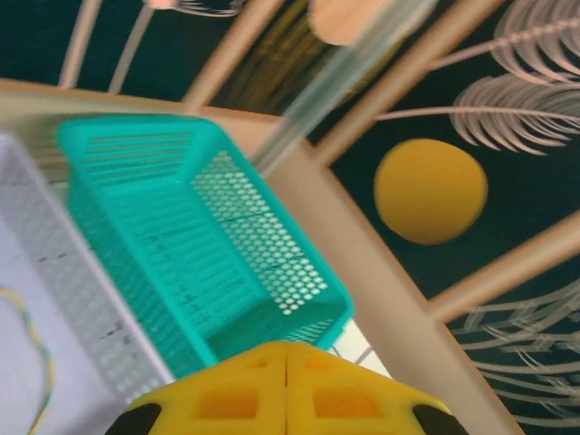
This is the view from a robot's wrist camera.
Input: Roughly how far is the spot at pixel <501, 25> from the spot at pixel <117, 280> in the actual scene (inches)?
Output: 24.6 inches
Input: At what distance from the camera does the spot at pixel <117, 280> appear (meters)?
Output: 0.412 meters
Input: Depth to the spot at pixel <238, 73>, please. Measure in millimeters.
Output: 570 millimeters
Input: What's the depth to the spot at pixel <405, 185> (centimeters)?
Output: 69.3 centimeters
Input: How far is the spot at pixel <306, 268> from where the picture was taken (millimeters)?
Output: 561 millimeters
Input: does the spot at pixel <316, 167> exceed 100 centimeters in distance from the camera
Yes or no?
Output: no
